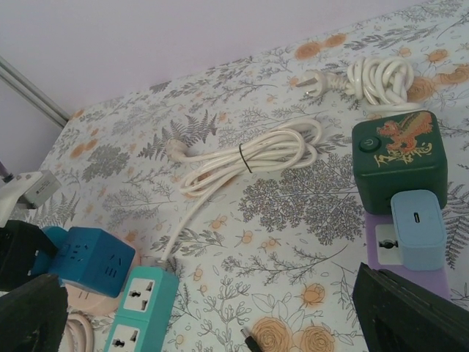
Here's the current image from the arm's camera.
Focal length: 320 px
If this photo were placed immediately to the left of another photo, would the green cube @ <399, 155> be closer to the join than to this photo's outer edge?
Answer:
Yes
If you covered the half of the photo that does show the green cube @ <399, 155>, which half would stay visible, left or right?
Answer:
Left
